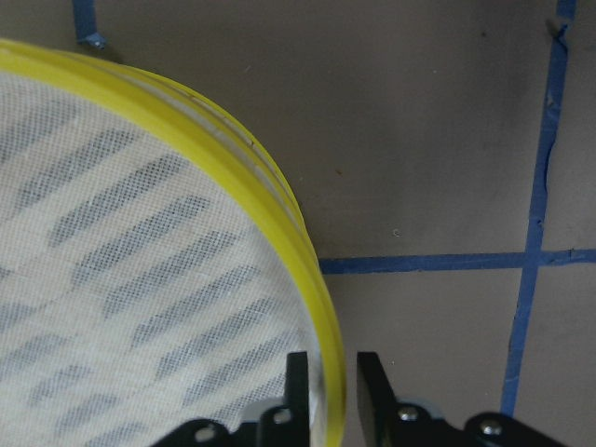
Operator: Need depth of point 318,223 from the camera. Give it in meters. Number only.
Robot: 0.242
Operator: Checking: how far is point 570,412 from my camera right now in meters? Number only.
Robot: 0.293
Operator: Could you tell me how far apart point 318,223 and point 547,94 really are in meters? Number only.
Robot: 0.141
Operator: How far does the camera sit from point 47,116 in meters? Number only.
Robot: 0.138
Operator: Need depth of point 361,16 from the camera. Give it in meters. Number only.
Robot: 0.214
Operator: is point 69,74 behind point 137,332 depth-wise
Robot: No
Operator: Estimate the distance from the camera to point 547,94. Give it in meters. Number only.
Robot: 0.232
